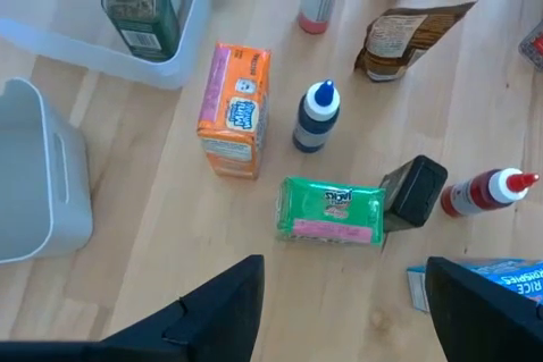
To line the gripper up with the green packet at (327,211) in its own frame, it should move 1 millimeter to the right and 31 millimeters down.
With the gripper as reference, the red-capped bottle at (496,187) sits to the right.
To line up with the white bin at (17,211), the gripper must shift left.
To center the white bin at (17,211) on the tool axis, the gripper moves 280 millimeters to the left and 62 millimeters down.
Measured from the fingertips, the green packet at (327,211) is 138 millimeters away.
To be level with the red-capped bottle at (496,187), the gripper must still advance 194 millimeters.
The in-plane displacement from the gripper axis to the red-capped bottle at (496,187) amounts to 144 millimeters to the right and 32 millimeters down.
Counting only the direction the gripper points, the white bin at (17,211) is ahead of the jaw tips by 216 millimeters.
